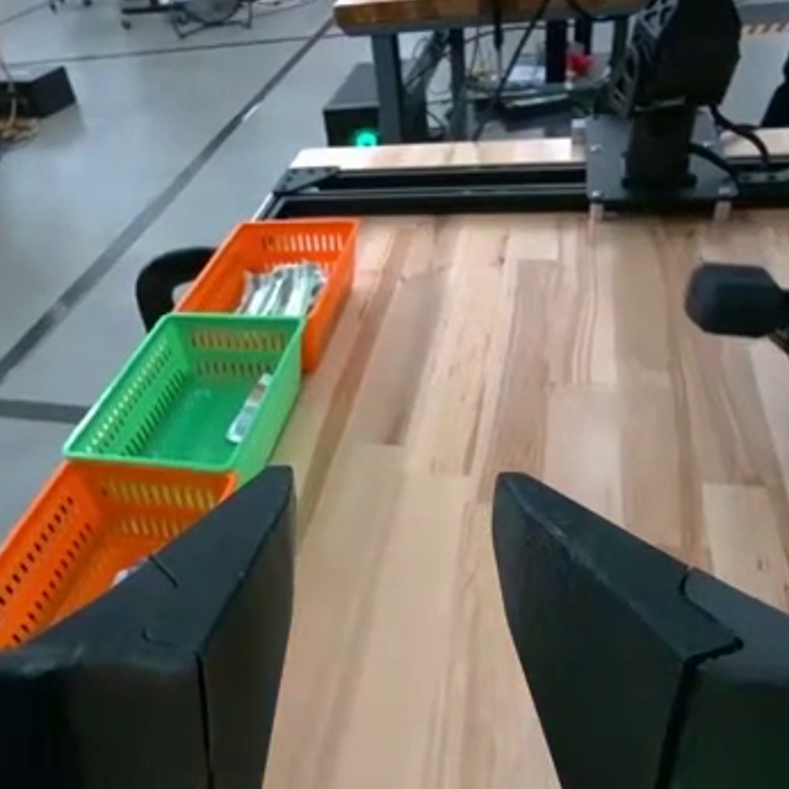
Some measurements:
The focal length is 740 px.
What movement along the gripper's own three axes takes its tips to the orange basket at (106, 516), in cm? Return JSON. Positive means right and up and forward.
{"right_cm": -15.5, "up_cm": -17.3, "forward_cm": 29.8}
How far ahead of the fingertips, along the gripper's axis, is the green basket at (163, 413), in cm? Return JSON.
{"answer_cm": 39.3}
Estimate how far the green basket at (163, 413) sits to the left or right of the gripper tips. Answer in cm. Return JSON. Count right as positive.
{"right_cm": -13.9}
